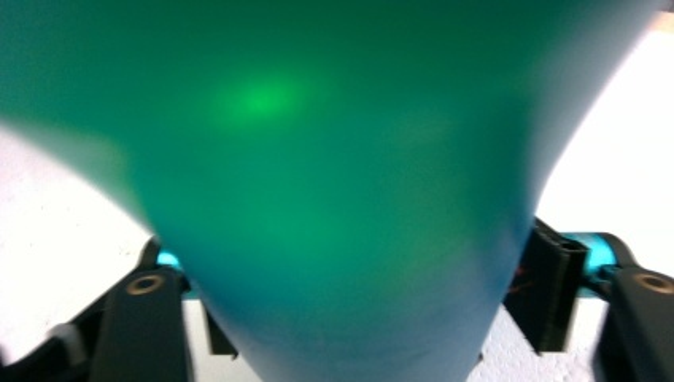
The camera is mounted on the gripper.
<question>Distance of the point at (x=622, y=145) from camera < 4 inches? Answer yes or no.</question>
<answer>no</answer>
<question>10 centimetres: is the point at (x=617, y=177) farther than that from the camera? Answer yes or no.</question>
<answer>yes</answer>
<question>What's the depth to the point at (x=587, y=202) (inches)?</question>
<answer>7.0 inches from the camera.</answer>
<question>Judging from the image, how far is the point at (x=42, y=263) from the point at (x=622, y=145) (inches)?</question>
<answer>Close to 13.5 inches.</answer>
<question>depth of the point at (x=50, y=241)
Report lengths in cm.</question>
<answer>Roughly 20.5 centimetres.</answer>
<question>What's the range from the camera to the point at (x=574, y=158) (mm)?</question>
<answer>That's 199 millimetres.</answer>
